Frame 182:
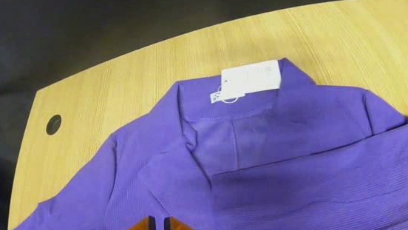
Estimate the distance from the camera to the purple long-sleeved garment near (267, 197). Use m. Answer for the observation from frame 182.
0.259 meters
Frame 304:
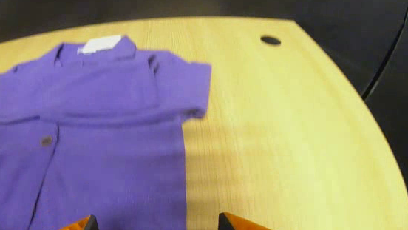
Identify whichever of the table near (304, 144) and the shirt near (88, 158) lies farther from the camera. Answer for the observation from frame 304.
The table
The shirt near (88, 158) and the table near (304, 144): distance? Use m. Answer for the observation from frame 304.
0.311 meters
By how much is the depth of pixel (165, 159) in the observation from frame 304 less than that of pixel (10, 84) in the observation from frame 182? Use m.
0.136 meters
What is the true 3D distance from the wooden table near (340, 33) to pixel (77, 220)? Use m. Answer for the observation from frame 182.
0.561 meters
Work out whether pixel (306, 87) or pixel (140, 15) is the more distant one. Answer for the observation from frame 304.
Pixel (140, 15)
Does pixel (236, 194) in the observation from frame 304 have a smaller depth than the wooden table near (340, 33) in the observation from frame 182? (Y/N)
Y
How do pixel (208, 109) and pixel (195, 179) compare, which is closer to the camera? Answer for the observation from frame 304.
Pixel (195, 179)
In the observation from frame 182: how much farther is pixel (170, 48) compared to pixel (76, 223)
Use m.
0.130 meters
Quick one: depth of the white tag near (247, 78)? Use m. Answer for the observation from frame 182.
0.336 meters
